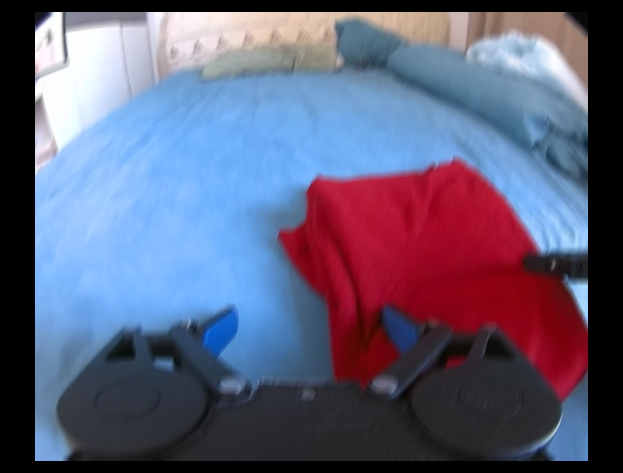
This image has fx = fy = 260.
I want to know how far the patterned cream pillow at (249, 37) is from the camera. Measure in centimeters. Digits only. 103.8
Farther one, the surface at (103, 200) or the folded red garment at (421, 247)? surface at (103, 200)
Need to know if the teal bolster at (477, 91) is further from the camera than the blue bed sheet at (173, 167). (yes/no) yes
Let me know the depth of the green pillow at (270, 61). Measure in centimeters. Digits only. 89.0
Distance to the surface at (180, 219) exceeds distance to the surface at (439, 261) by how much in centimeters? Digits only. 5.2
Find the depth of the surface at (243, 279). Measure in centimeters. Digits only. 17.8
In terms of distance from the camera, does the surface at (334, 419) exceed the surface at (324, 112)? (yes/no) no
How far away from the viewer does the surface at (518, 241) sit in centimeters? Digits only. 18.0
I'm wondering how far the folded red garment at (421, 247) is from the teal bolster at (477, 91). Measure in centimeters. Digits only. 66.2
